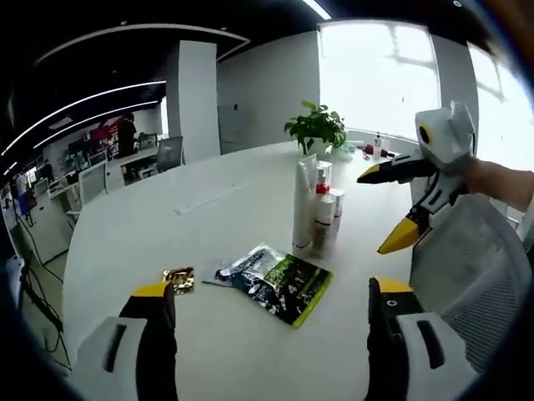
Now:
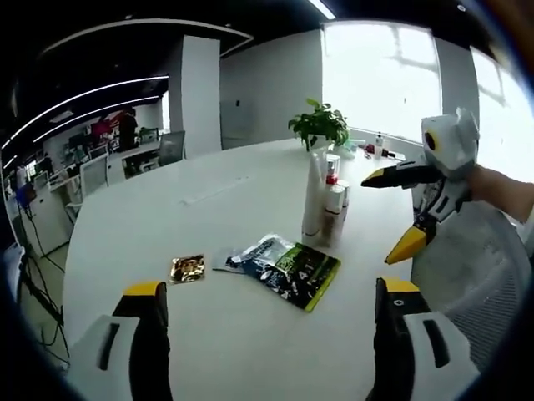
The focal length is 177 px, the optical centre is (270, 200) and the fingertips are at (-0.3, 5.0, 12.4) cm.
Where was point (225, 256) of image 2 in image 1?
[215, 268]
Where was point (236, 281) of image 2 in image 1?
[225, 295]
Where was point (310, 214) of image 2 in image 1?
[300, 225]
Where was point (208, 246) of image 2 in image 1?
[198, 257]
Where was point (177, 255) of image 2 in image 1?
[168, 267]
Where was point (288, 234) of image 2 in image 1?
[279, 245]
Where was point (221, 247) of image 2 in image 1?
[211, 259]
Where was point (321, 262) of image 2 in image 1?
[312, 275]
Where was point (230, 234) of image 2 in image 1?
[221, 245]
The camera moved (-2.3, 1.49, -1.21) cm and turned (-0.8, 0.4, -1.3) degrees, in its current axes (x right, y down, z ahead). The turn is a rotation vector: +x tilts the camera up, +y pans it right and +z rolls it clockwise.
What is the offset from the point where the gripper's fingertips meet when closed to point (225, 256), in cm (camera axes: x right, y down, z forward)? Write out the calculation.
Match in image 1: (215, 268)
Lens distortion: too large to triangulate
Depth ≈ 31.1 cm
Right of the camera ≈ -8.3 cm
Down from the camera ≈ 10.4 cm
From the fingertips = (right, down, depth) - fingertips = (-8.3, 10.4, 31.1) - (-0.3, 5.0, 12.4) = (-8.0, 5.4, 18.7) cm
If I closed now, would that point be between the fingertips? no
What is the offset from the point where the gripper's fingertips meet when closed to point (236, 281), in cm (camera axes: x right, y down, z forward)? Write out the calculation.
Match in image 1: (225, 295)
Lens distortion: too large to triangulate
Depth ≈ 26.0 cm
Right of the camera ≈ -5.5 cm
Down from the camera ≈ 13.1 cm
From the fingertips = (right, down, depth) - fingertips = (-5.5, 13.1, 26.0) - (-0.3, 5.0, 12.4) = (-5.2, 8.1, 13.6) cm
If I closed now, would that point be between the fingertips? no
